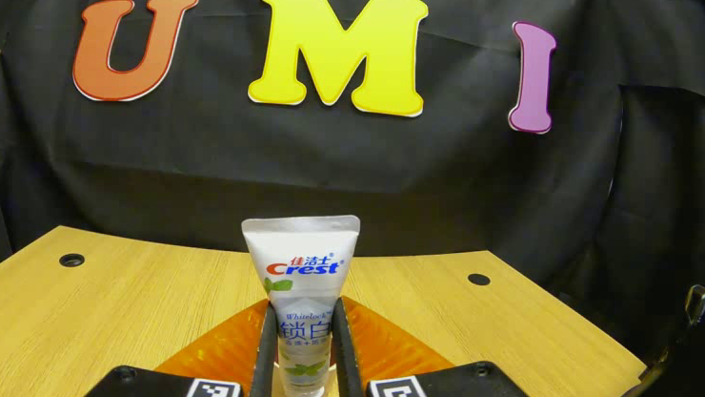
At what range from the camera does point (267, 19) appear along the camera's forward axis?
52.8 cm

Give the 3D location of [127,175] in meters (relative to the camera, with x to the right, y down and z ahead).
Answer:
(-0.490, -0.050, 0.534)

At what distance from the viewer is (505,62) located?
60.6cm

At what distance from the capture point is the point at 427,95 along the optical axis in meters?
0.648

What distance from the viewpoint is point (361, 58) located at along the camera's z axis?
1.958 feet

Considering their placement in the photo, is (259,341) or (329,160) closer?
(259,341)

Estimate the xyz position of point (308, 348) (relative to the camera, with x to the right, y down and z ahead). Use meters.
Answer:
(-0.019, 0.086, 0.135)

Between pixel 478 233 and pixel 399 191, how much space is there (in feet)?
0.921

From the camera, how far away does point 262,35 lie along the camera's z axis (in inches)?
21.14

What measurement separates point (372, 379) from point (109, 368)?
1.259ft

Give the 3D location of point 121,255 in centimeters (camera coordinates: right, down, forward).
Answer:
(-46.4, 14.5, 48.4)

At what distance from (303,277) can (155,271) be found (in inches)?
19.90

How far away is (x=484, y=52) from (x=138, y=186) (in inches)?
34.63

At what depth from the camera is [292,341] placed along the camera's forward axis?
0.132 metres

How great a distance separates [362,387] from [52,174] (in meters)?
0.836

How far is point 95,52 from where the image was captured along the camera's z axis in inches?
17.07

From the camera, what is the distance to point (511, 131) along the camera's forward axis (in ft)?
2.167

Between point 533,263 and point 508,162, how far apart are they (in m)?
0.341

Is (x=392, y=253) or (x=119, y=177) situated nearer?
(x=119, y=177)

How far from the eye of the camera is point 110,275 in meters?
0.412

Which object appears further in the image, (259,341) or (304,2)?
(304,2)
